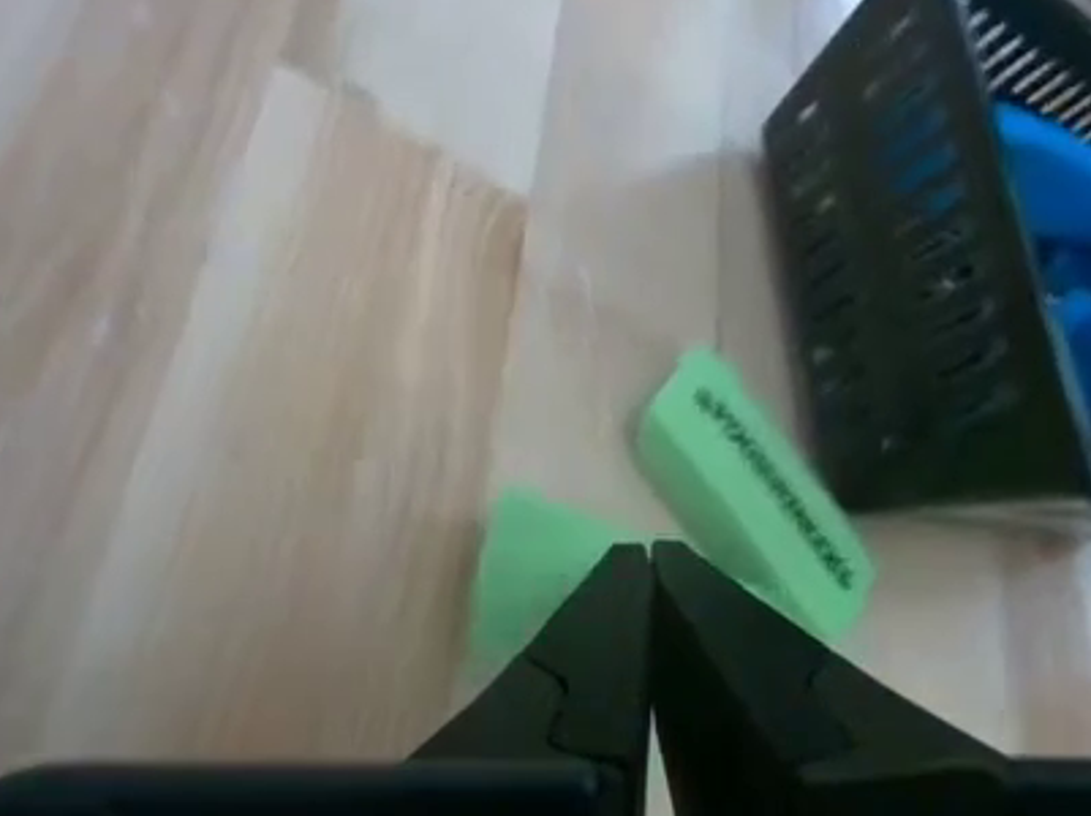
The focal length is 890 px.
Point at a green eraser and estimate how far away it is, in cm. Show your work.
Position in the image: (765, 523)
Opposite edges: (660, 389), (847, 626)
Size in pixels = sqrt((847 - 660)^2 + (626 - 389)^2) = 302 px
Physical size ≈ 5.2 cm
Distance = focal length * physical size / size in pixels = 890 * 5.2 / 302 = 15.3 cm
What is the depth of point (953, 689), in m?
0.179
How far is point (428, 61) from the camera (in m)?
0.140
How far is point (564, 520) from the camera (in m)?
0.127
